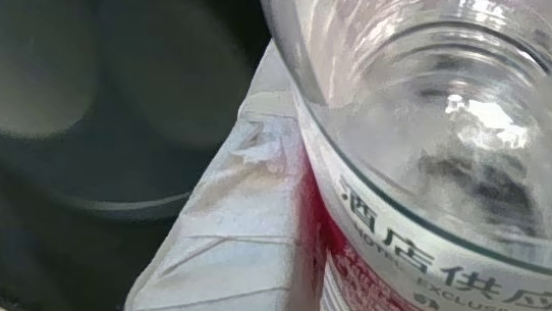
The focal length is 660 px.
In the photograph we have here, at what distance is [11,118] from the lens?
202 mm

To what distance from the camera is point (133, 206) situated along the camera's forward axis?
0.857ft

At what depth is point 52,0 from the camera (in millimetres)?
156

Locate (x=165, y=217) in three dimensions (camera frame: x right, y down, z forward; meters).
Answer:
(-0.040, 0.023, 0.269)

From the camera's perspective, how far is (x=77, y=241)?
0.891 feet

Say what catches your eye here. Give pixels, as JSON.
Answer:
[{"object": "held water bottle", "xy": [460, 298]}]

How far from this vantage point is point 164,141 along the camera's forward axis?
0.727ft

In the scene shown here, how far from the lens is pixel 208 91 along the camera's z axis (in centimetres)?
20.4

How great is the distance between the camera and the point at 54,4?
0.515 feet

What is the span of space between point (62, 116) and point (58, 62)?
2.9 cm

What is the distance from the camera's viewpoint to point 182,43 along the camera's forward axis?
182mm

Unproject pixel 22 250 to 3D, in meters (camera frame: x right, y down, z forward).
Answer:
(-0.092, 0.035, 0.275)
